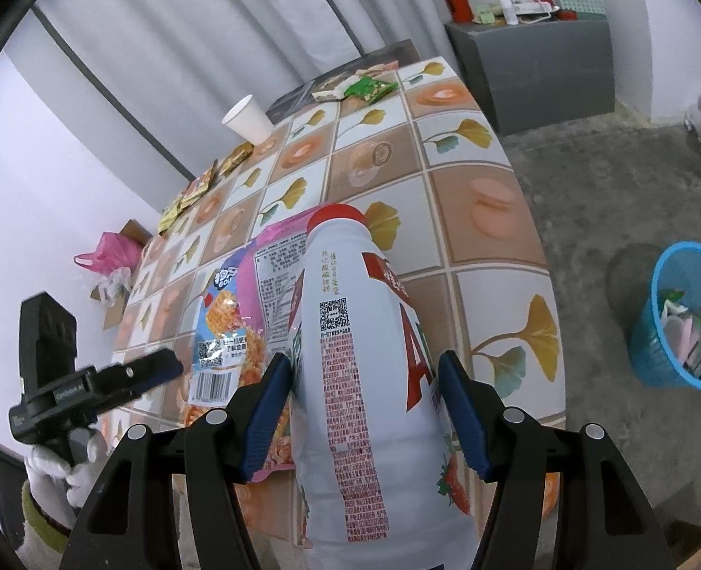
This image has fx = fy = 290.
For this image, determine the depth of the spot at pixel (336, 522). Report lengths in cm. 6.9 cm
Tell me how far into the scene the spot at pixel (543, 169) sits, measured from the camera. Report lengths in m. 0.690 m
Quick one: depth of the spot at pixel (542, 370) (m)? 0.127 m
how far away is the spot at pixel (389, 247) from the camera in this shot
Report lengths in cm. 19.3 cm
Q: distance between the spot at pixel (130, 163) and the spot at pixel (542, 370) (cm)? 148.7 cm
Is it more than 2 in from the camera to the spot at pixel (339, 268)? Yes
